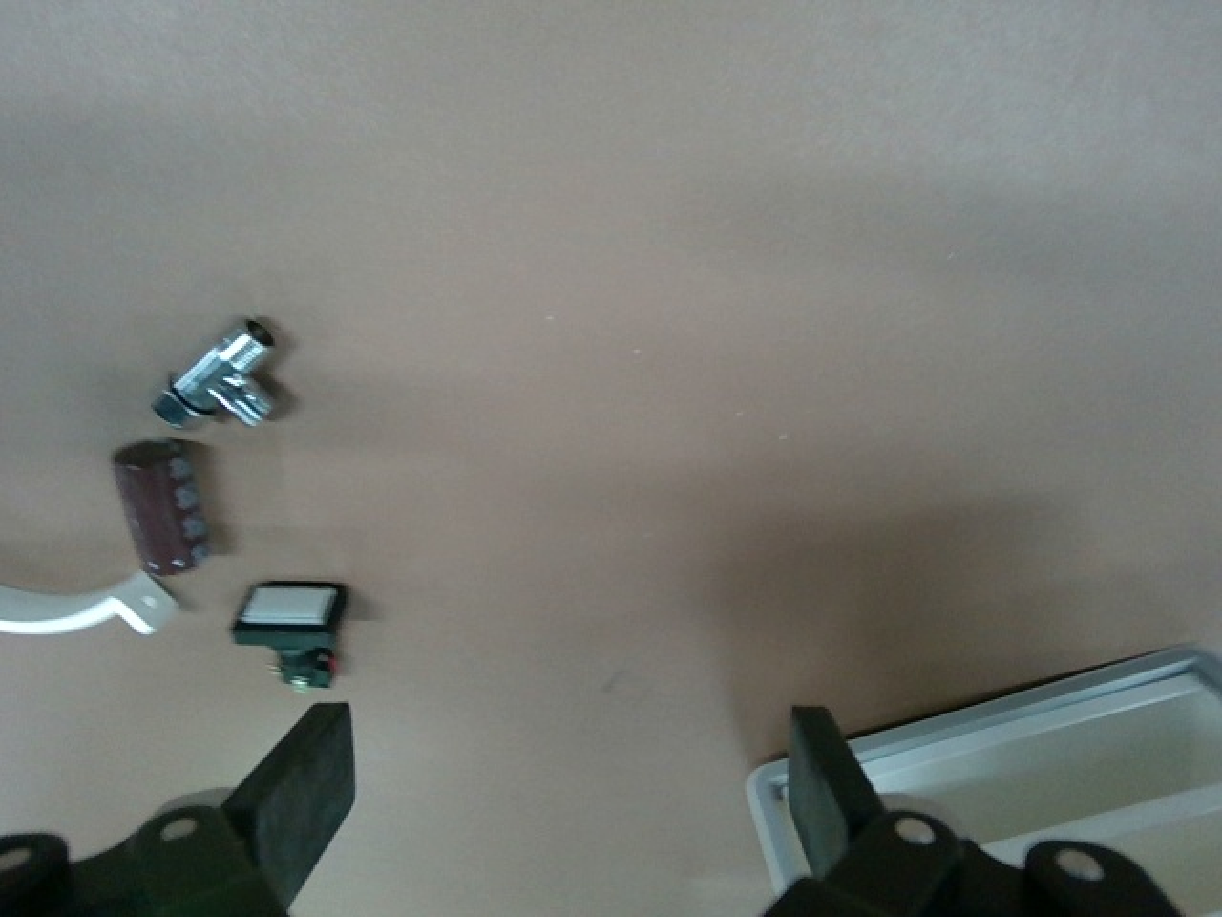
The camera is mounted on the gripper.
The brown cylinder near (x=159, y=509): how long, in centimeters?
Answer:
about 6.5 cm
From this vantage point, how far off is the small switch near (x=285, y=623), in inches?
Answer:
about 14.5 in
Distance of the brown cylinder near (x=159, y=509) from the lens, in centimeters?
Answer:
about 34.3 cm
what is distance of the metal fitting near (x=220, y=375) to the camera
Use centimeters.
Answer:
about 32.2 cm
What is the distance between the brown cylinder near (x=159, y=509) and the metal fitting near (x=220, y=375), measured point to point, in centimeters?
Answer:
about 7.5 cm
